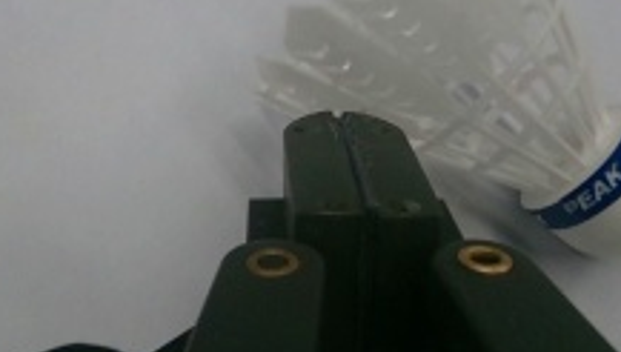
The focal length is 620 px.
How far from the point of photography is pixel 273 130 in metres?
0.14

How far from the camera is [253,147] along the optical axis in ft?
0.44

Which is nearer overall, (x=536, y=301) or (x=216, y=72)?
(x=536, y=301)

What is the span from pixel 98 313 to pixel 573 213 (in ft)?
0.29

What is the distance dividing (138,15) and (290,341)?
0.361ft

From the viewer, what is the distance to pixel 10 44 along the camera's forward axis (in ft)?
0.47

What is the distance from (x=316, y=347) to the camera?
0.06 meters

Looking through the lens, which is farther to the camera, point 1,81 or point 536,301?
point 1,81

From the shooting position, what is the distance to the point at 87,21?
146 mm

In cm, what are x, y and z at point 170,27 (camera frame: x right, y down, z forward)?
(-3.4, -3.6, 14.8)

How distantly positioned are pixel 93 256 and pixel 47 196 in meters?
0.02

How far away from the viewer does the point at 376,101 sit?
0.388ft

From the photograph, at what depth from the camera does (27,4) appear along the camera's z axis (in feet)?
0.48

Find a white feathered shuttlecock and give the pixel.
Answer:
(487, 95)

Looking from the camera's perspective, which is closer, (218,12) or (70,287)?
(70,287)

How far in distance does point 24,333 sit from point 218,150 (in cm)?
5.3

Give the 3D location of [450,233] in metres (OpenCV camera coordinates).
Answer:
(0.019, 0.008, 0.087)

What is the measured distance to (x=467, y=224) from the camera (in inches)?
4.76
